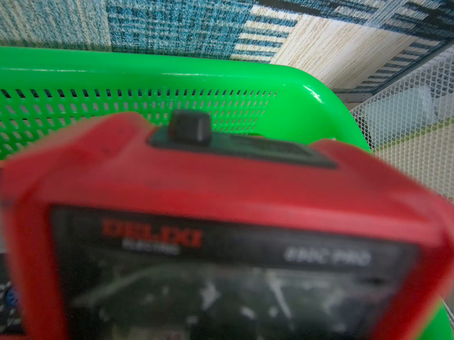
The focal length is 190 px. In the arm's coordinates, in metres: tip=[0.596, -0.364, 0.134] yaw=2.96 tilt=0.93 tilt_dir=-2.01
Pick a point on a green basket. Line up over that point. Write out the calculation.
Green basket: at (16, 92)
Going straight down, the gripper lands at: (198, 270)
Error right in the image ~ -0.118 m
Error up in the image ~ 0.093 m
Image right, in the arm's axes = (cos(yaw), sin(yaw)) = (cos(2.96), sin(2.96)) = (-0.984, 0.181)
Image up, in the arm's axes = (-sin(yaw), cos(yaw)) = (-0.181, -0.984)
Move = error right * image right + error up * image up = -0.118 * (-0.984, 0.181) + 0.093 * (-0.181, -0.984) = (0.099, -0.113) m
New position = tip + move = (0.596, -0.364) + (0.099, -0.113) = (0.695, -0.477) m
Distance to move = sqrt(0.099**2 + (-0.113)**2) = 0.150 m
Lined up already (within 0.02 m)? 0.150 >= 0.02, so no
